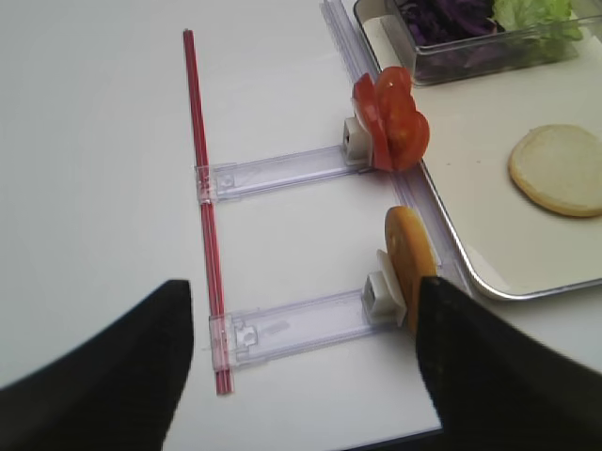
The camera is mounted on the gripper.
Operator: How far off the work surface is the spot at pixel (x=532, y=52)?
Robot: 1.8 cm
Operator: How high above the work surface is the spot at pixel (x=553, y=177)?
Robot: 1.5 cm
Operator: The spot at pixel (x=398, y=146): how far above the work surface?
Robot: 3.7 cm
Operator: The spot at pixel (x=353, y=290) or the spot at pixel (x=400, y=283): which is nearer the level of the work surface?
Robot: the spot at pixel (x=353, y=290)
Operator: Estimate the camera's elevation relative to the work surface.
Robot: 32.9 cm
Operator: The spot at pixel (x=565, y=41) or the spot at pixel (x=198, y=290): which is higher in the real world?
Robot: the spot at pixel (x=565, y=41)
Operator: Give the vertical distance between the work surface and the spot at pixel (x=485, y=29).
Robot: 3.0 cm
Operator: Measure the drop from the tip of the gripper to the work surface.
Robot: 21.2 cm
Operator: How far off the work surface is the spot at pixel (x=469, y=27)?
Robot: 3.5 cm
